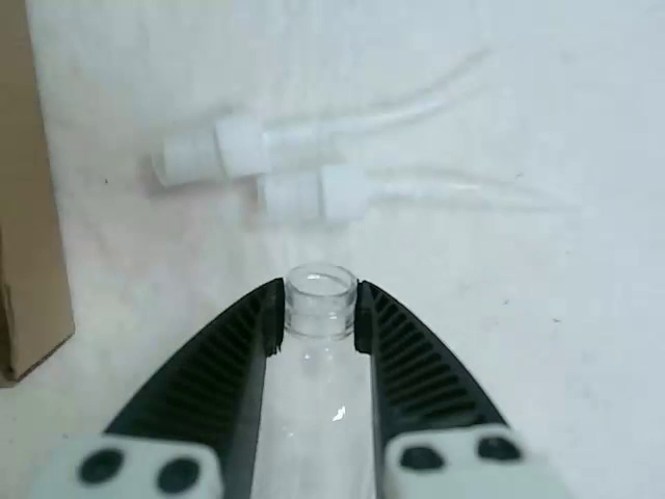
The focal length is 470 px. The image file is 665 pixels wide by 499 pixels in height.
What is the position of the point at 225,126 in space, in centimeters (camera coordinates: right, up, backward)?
(-4.6, 4.9, -18.7)

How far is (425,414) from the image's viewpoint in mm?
90

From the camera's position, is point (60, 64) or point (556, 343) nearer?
point (60, 64)

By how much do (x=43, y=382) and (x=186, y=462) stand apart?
0.151m

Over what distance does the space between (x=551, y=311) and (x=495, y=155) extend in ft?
0.251

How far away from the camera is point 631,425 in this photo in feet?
0.764

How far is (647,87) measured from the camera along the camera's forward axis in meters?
0.217

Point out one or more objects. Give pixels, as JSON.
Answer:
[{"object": "clear bottle", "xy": [311, 406]}]

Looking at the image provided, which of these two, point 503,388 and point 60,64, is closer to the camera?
point 60,64

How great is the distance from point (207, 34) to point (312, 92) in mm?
47

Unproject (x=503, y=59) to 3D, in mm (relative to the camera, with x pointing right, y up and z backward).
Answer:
(71, 83, -205)

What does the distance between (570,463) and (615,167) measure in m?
0.144

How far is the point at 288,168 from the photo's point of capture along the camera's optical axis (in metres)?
0.194

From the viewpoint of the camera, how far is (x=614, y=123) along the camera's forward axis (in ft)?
0.707

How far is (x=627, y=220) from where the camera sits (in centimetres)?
21.8

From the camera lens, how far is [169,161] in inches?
7.34

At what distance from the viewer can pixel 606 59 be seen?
21.2 cm

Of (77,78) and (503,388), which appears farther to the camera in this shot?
(503,388)
